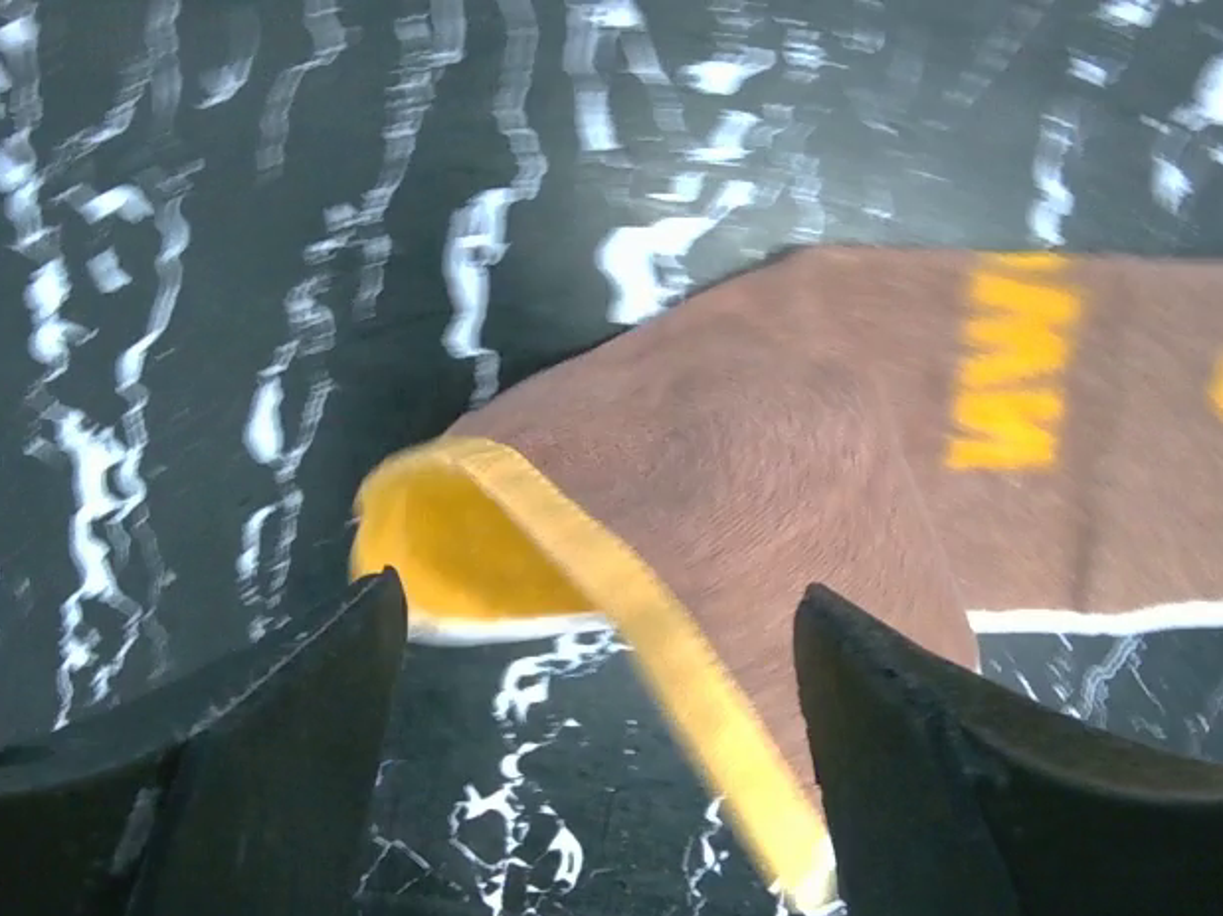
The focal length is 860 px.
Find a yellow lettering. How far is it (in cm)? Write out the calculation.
Location: (1008, 416)
Opposite edges: (960, 430), (1051, 430)
Apparent span = 1051 − 960 = 91 px
Physical span ≈ 3.1 cm
Depth = focal length × physical span / apparent span = 860 × 3.1 / 91 = 29.3 cm
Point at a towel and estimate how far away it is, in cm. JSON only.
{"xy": [1148, 434], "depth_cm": 29.0}
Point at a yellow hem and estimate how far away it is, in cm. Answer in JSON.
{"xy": [495, 549], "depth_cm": 28.2}
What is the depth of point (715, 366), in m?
0.273
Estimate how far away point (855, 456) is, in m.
0.282
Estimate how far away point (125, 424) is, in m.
0.272
